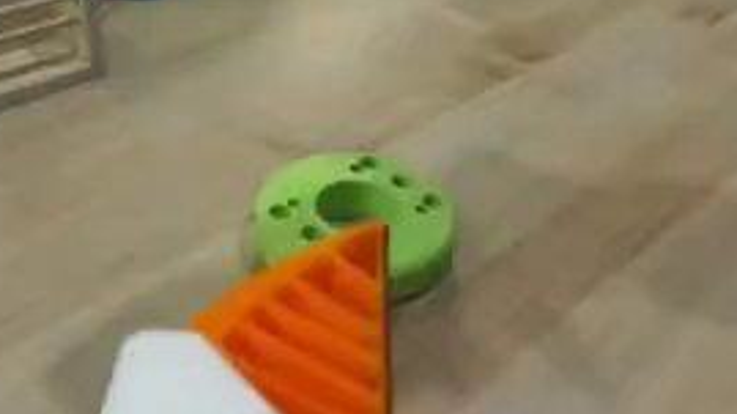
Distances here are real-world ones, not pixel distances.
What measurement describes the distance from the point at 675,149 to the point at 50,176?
324 millimetres

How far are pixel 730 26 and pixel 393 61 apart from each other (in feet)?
0.82

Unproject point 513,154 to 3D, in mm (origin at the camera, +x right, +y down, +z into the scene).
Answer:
(76, -27, 519)

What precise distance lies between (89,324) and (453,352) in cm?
14.4

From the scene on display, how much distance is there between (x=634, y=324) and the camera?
1.389ft

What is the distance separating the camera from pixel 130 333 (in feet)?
1.28

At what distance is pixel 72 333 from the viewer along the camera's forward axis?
38.8cm

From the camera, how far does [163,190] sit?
46.6 centimetres

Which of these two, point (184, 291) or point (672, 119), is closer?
point (184, 291)

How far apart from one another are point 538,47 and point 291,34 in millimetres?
153

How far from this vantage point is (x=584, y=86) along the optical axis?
0.59m

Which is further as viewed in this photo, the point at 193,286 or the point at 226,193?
the point at 226,193

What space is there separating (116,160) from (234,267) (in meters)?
0.10

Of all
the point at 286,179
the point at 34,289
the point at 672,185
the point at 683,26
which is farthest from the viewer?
the point at 683,26

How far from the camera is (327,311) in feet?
0.56

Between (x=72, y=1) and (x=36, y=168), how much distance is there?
0.10 m

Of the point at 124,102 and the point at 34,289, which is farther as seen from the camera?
the point at 124,102

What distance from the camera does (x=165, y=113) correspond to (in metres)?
0.52

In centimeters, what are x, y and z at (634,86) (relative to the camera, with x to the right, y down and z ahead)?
(15.9, -7.2, 59.3)

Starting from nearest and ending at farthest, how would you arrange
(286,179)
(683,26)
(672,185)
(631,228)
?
(286,179) → (631,228) → (672,185) → (683,26)

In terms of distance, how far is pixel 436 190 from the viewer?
1.476 ft

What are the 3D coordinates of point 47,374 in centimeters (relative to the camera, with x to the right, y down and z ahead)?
(-11.8, 6.2, 37.0)

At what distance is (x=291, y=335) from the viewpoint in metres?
0.17
